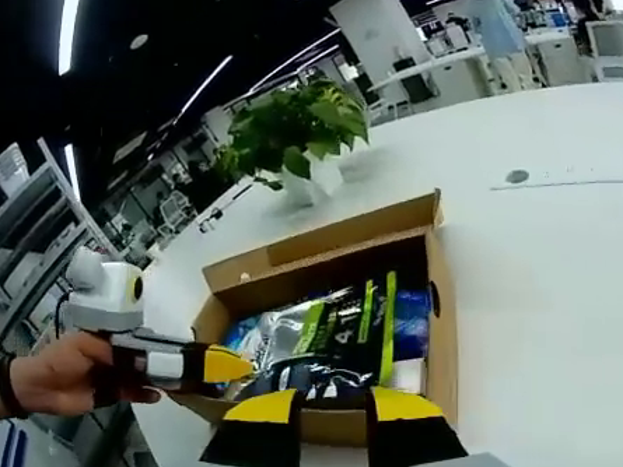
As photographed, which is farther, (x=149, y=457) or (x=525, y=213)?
(x=149, y=457)

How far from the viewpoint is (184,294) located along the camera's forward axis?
738 millimetres

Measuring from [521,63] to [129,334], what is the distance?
2.850 m

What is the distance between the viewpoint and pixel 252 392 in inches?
8.80

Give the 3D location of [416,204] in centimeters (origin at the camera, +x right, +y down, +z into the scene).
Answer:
(14.0, -4.0, 37.9)

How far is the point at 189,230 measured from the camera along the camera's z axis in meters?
1.493

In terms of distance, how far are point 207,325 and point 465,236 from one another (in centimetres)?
34.7

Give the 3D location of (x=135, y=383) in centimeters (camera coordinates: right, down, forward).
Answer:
(-16.5, 13.1, 20.8)

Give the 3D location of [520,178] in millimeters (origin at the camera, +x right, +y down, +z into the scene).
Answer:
(311, -92, 360)

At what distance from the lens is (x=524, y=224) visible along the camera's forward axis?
0.289 meters

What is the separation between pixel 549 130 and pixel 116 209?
253.60 inches

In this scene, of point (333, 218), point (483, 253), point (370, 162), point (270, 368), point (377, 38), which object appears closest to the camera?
point (270, 368)

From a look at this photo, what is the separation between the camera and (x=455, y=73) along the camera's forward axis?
95.62 inches

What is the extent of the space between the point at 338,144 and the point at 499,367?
56.1 centimetres

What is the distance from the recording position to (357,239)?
42.7cm

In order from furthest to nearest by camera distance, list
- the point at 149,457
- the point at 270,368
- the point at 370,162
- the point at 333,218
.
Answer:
the point at 149,457, the point at 370,162, the point at 333,218, the point at 270,368

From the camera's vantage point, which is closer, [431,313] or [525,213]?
[431,313]

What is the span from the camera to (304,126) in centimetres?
59.3

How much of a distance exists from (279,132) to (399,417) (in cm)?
58.0

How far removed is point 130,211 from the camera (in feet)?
17.082

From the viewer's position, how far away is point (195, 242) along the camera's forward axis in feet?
3.792

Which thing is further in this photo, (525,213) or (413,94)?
(413,94)

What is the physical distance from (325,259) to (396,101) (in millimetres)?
4708
